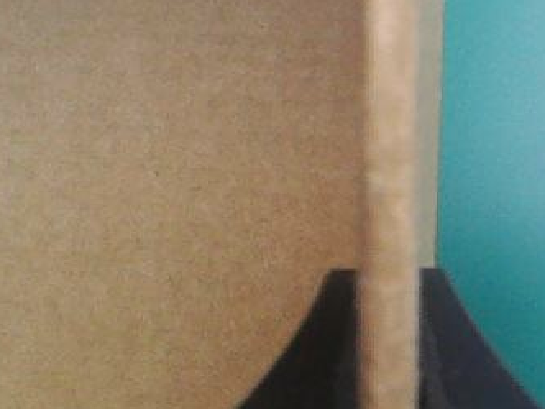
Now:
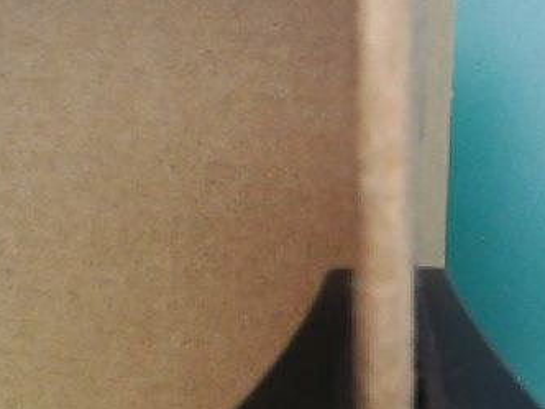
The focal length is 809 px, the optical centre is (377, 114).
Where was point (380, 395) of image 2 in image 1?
moved
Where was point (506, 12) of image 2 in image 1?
[478, 114]
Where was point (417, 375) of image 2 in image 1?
on the gripper
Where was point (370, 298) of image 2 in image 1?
moved
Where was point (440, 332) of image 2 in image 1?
on the gripper
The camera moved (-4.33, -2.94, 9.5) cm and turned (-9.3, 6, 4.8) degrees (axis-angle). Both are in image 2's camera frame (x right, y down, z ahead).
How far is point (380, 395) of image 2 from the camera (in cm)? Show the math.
In image 1: it moved, so can't triangulate
Depth ≈ 8.2 cm
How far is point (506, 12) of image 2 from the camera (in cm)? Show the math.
In image 1: (478, 114)
Lens distortion: small
Without the rotation = (478, 114) rotated by (9.3, -6, -4.8) degrees = (388, -23)
Shift in x = 388 - 506 = -118 px
Pixels from centre = 388 - 377 = 11 px
Depth = (focal length · move right - pixels from centre · move ahead) / shift = (809 · (-4.33) - 11 · 9.5) / (-118) = (-3502.97 - 104.5) / (-118) = -3607.47 / (-118) = 30.6 cm
